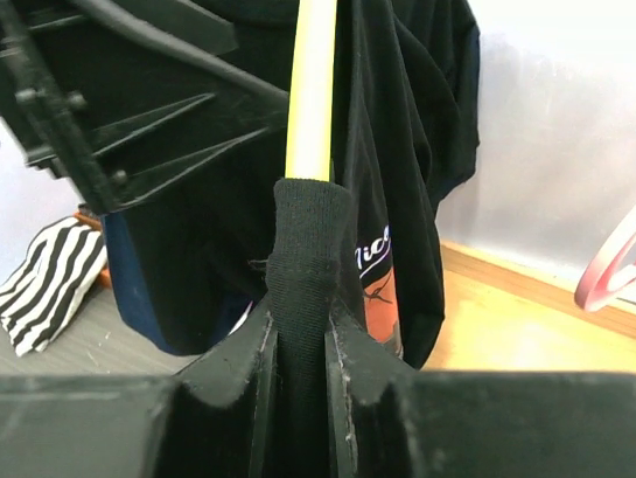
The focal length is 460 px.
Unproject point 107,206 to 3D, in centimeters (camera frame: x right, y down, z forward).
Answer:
(-7.3, -1.1, 15.7)

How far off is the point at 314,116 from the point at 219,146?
6.8 cm

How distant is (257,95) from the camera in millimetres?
176

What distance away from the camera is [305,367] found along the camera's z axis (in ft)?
0.349

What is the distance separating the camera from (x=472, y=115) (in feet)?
1.668

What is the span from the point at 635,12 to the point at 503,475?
23.81 inches

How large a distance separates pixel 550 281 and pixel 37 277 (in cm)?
81.0

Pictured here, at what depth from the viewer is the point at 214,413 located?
0.044m

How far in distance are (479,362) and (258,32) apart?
49.4 centimetres

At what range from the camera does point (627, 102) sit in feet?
1.761

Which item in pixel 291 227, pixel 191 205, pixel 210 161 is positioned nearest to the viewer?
pixel 291 227

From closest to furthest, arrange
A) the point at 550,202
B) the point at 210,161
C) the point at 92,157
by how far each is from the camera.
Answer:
the point at 92,157, the point at 210,161, the point at 550,202

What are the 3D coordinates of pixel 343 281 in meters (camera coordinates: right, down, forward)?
(0.007, 0.012, 0.131)

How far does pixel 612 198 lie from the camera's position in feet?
2.034

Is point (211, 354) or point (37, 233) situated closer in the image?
point (211, 354)

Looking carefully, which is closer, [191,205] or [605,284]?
[605,284]

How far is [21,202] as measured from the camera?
2.714 ft

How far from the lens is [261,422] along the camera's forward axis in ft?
0.259

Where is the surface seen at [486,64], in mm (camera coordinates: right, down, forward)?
(211, -219, 581)

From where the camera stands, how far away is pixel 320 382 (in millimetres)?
107

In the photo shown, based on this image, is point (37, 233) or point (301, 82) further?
point (37, 233)

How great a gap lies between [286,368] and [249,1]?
301 mm

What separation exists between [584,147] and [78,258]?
2.508 ft
